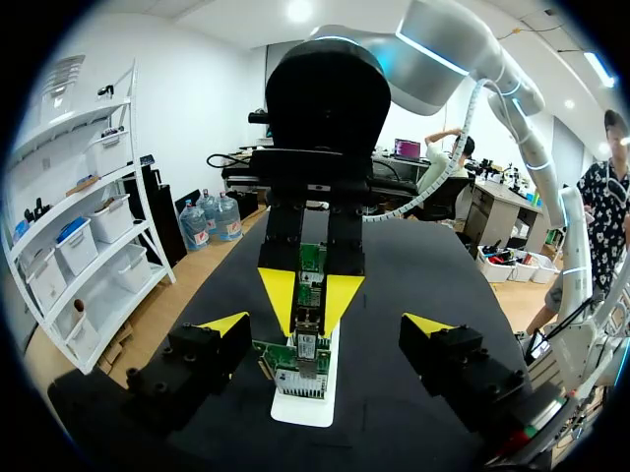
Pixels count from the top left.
Operator: Which of the spot at pixel (269, 311) or the spot at pixel (250, 279) is the shorter distance from the camera? Answer in JSON.
Robot: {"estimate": "spot at pixel (269, 311)"}
Operator: Can you estimate how far the spot at pixel (170, 174) is from the spot at pixel (264, 413) (millimeters)? No need to be exact. Answer in JSON.
Robot: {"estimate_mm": 2284}
Operator: What's the camera-distance offset of the spot at pixel (170, 174) beyond the spot at pixel (349, 313) (millimeters)? No need to be exact. Answer in JSON.
Robot: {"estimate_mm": 1275}
Operator: Does the camera see the spot at pixel (178, 139) from a shorter distance than the spot at pixel (264, 413)? Answer in JSON.
Robot: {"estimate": false}
Operator: Can you tell how far the spot at pixel (436, 124) is from the camera (millimeters)? No need to be exact. Answer in JSON.
Robot: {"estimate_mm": 2349}
